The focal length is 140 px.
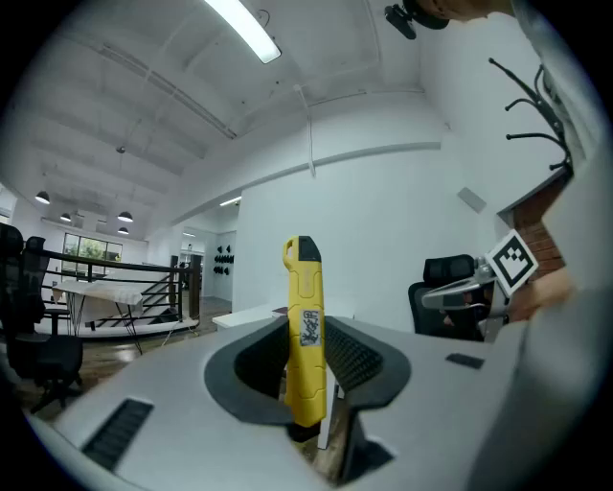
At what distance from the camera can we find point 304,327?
0.102 metres

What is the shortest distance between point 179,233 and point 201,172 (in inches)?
100.82

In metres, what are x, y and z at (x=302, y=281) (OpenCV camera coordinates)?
(-0.003, 0.030, 0.116)

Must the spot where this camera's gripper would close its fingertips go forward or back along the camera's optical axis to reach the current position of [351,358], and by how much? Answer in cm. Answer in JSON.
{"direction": "back", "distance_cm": 3.6}

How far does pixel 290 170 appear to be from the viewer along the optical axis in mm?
1492

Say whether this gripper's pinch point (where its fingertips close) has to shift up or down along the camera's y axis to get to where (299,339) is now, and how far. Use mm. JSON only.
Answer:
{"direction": "down", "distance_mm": 19}

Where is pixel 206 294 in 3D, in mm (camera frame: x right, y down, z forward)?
(-3847, 1924, 4782)

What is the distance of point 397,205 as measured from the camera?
102.7 cm

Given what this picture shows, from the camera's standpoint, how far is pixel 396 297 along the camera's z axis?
3.071 feet

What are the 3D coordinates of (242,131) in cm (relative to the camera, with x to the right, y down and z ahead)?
(-114.1, -204.1, 209.3)

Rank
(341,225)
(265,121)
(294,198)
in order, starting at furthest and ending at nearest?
(265,121) → (294,198) → (341,225)

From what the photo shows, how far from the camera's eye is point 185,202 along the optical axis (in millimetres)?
2701

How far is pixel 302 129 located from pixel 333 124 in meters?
0.414

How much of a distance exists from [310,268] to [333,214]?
1182 millimetres

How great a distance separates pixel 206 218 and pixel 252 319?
17.019 feet

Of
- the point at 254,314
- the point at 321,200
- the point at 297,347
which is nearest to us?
the point at 297,347

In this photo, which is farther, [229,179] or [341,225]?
[229,179]

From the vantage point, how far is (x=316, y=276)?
0.118 metres

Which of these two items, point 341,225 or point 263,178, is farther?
point 263,178

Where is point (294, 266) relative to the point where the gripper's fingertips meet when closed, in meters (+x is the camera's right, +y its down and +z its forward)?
(-0.018, -0.036, 0.011)

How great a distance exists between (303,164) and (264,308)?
57.32 inches

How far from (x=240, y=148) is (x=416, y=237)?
2.696 m

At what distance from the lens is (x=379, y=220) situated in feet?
3.515

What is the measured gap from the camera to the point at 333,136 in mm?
1311

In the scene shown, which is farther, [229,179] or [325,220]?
[229,179]

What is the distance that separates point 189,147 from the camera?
2.377m

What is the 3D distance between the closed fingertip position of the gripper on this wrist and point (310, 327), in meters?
0.013
